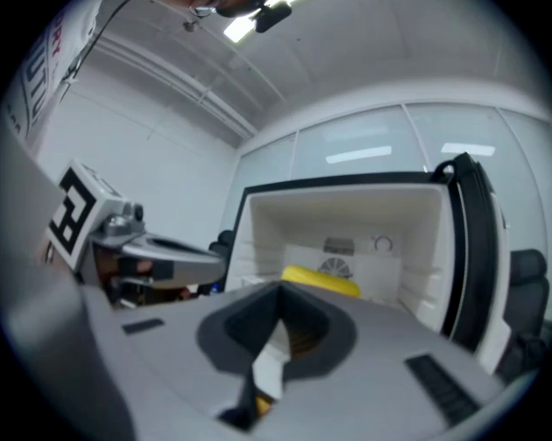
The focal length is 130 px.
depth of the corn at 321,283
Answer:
0.202 meters
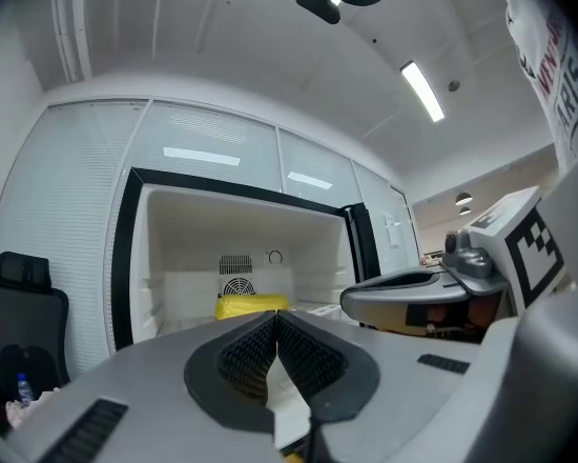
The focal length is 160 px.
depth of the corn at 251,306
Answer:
0.227 meters
